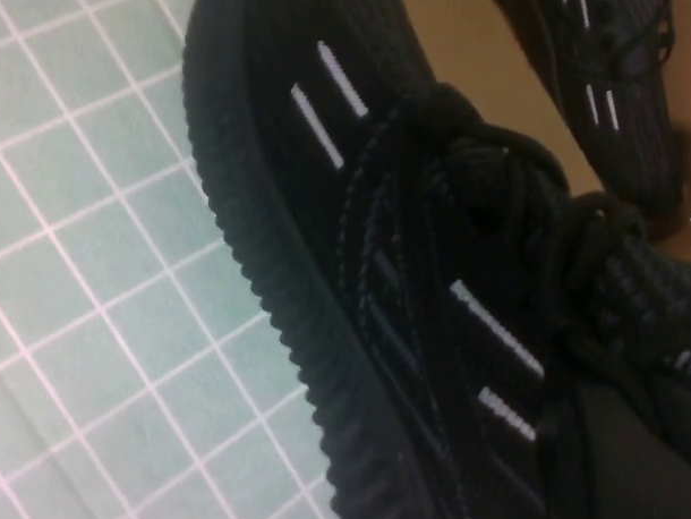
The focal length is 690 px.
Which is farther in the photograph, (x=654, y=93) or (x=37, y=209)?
(x=654, y=93)

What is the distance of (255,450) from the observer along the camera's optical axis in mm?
383

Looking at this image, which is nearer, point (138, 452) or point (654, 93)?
point (138, 452)

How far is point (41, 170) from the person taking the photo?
1.193 ft

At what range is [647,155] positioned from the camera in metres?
0.461

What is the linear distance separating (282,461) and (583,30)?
320mm

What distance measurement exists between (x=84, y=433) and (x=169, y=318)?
0.235 feet

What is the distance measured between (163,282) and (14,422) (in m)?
0.100

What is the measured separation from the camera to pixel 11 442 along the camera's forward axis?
33.6 cm

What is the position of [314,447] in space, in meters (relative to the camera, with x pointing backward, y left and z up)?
(-0.396, 0.018, -0.109)

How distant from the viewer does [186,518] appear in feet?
1.188

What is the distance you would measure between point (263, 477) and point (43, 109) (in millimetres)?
232

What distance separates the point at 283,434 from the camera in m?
0.390

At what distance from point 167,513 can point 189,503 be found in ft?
0.040

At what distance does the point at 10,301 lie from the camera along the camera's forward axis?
1.137 ft

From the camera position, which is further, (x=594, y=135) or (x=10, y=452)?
(x=594, y=135)

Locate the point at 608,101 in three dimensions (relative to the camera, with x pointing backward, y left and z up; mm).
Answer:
(-449, -169, 102)

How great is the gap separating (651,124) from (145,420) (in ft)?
1.203

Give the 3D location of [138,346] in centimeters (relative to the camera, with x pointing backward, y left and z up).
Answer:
(-36.7, 11.0, -4.6)

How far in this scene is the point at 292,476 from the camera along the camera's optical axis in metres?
0.389

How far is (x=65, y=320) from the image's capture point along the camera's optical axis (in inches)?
13.97
